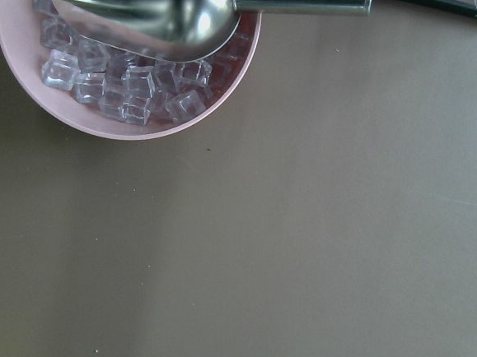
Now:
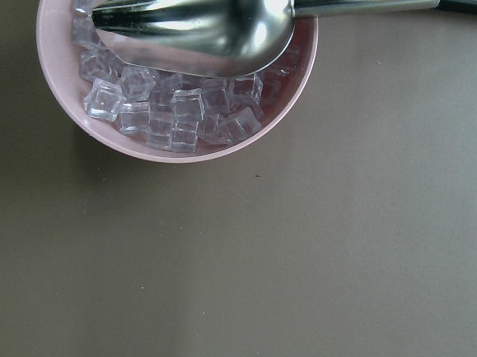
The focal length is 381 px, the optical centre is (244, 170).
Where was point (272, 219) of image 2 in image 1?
[218, 190]
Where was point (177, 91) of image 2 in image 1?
[131, 67]
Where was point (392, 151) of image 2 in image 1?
[337, 138]
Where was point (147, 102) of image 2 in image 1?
[104, 73]
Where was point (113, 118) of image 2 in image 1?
[69, 88]
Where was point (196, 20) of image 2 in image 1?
[145, 4]
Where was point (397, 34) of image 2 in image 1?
[359, 23]
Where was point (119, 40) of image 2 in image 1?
[75, 14]
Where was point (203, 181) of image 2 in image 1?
[157, 149]
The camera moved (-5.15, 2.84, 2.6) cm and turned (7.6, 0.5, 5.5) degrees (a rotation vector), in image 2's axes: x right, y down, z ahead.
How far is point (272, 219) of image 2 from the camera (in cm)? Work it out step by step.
Same point in image 1: (218, 190)
Lens distortion: small
Corrected for the turn = (218, 190) rotated by (-7.6, -0.5, -5.5) degrees = (219, 244)
Disparity in x = 219 - 272 = -53 px
Pixels from centre = 219 - 244 = -25 px
Depth = (focal length * move right - pixels from centre * move ahead) / disparity = (381 * (-5.15) - (-25) * 2.6) / (-53) = (-1962.15 - (-65)) / (-53) = -1897.15 / (-53) = 35.8 cm
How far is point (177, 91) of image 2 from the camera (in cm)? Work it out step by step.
Same point in image 1: (131, 67)
Lens distortion: small
Corrected for the turn = (131, 67) rotated by (-7.6, -0.5, -5.5) degrees = (123, 130)
Disparity in x = 123 - 177 = -54 px
Pixels from centre = 123 - 244 = -121 px
Depth = (focal length * move right - pixels from centre * move ahead) / disparity = (381 * (-5.15) - (-121) * 2.6) / (-54) = (-1962.15 - (-314.6)) / (-54) = -1647.55 / (-54) = 30.5 cm
